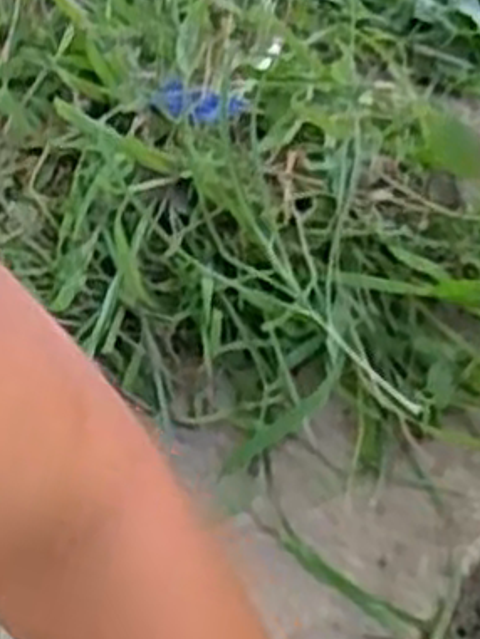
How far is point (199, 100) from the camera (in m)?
0.720
